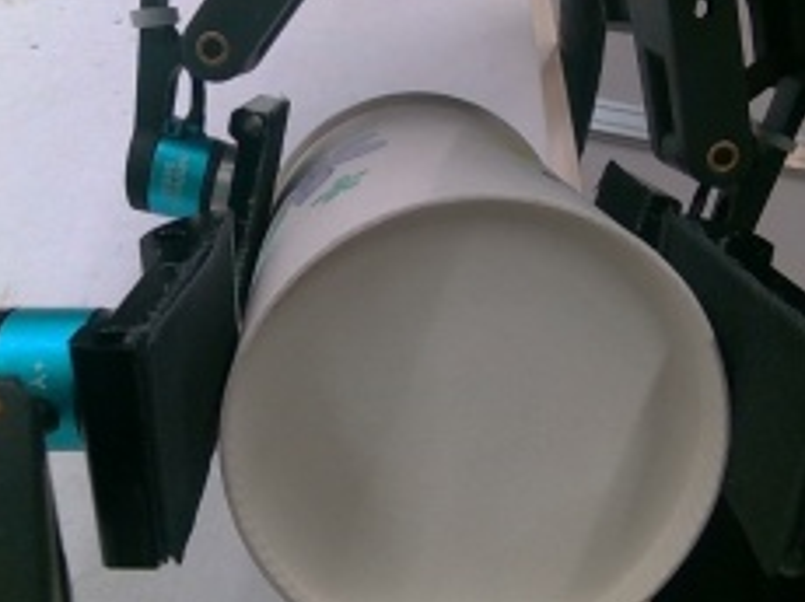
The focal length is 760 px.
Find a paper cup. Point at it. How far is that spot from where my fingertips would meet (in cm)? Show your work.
Where the fingertips would meet: pixel (443, 308), depth ≈ 11.4 cm
Paper cup: pixel (477, 400), depth ≈ 8.0 cm
Ahead = object depth − fingertip depth = 8.0 − 11.4 = -3.4 cm
Right of the fingertips ≈ 0.1 cm
Down from the fingertips ≈ 0.8 cm
Straight-line distance = √(ahead² + right² + down²) = √((-3.4)² + 0.1² + 0.8²) = 3.5 cm
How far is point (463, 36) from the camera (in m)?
0.316
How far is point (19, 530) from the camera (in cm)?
5.3
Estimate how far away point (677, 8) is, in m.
0.116
